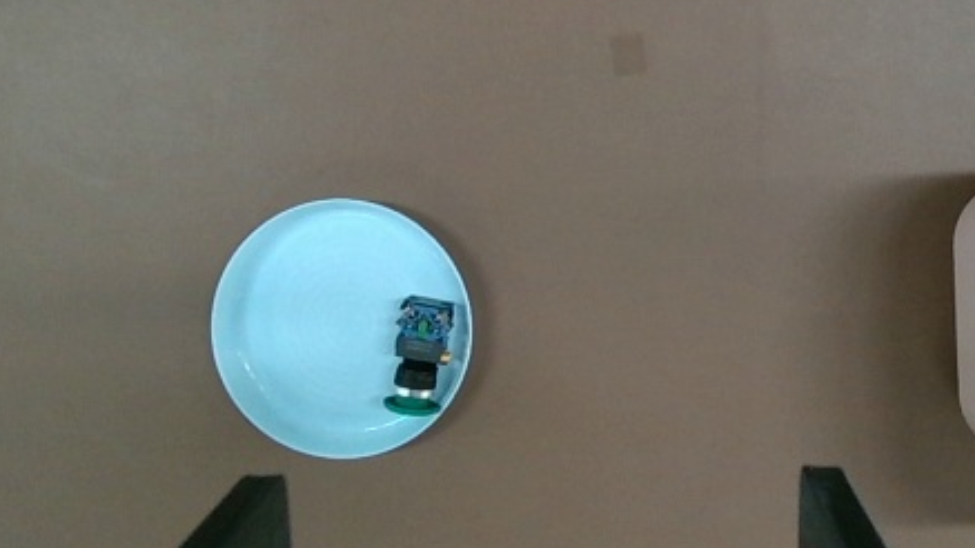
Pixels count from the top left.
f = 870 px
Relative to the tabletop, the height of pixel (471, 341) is 23 mm.
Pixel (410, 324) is 28 mm above the tabletop.
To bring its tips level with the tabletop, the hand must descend 457 mm.
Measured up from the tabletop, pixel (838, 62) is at 0 mm.
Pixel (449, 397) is 21 mm above the tabletop.
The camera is 620 mm above the tabletop.
